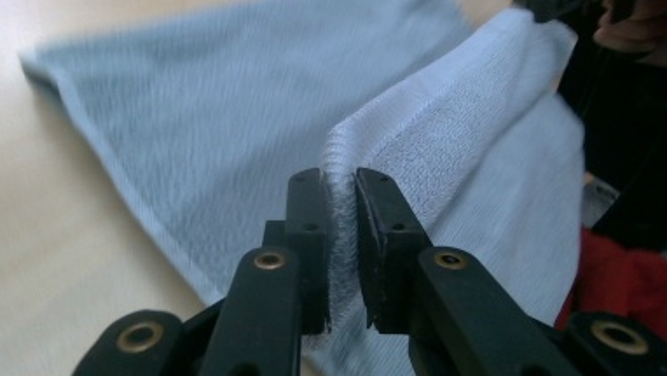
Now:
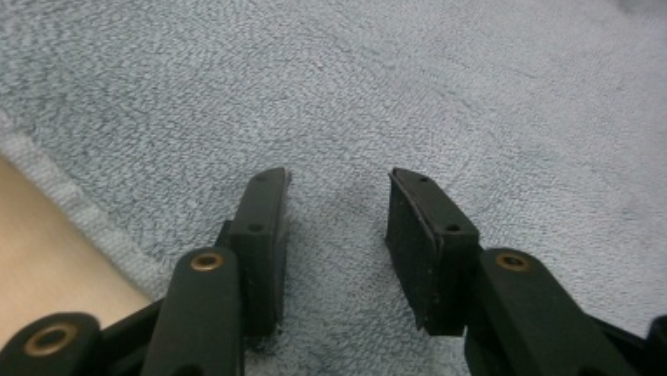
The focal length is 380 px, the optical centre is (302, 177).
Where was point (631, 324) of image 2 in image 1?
hidden
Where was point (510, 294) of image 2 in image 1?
on the gripper
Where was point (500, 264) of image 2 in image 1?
on the gripper
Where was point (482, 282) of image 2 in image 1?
on the gripper
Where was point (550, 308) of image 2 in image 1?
on the gripper
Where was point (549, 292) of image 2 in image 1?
on the gripper
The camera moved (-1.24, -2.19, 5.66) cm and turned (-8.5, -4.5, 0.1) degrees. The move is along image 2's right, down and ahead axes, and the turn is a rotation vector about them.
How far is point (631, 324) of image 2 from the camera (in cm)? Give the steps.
Same point in image 1: hidden, so can't triangulate
Depth by eye: about 13.9 cm
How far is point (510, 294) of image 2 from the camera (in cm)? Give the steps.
Same point in image 1: it moves with the camera, so can't triangulate
Depth by eye: about 6.2 cm
